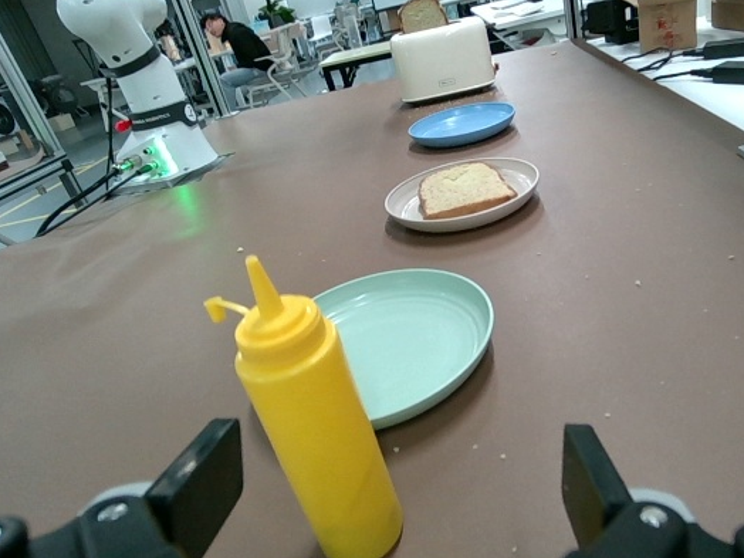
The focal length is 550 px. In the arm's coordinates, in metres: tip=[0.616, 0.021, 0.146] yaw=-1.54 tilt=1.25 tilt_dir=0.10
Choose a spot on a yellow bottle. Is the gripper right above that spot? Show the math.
Yellow bottle: pixel (317, 439)
Going straight down, the gripper lands: below the picture
Error right in the picture ~ -0.059 m
Error up in the picture ~ 0.063 m
Picture right, in the arm's axes = (cos(yaw), sin(yaw)) = (cos(-1.54), sin(-1.54)) = (0.031, -1.000)
Picture up, in the arm's axes = (-sin(yaw), cos(yaw)) = (1.000, 0.031)
Move = error right * picture right + error up * picture up = -0.059 * (0.031, -1.000) + 0.063 * (1.000, 0.031) = (0.061, 0.061) m
New position = tip + move = (0.616, 0.021) + (0.061, 0.061) = (0.677, 0.082) m
Distance to move = sqrt(0.061**2 + 0.061**2) = 0.086 m
Lined up (within 0.02 m)? 0.086 >= 0.02, so no
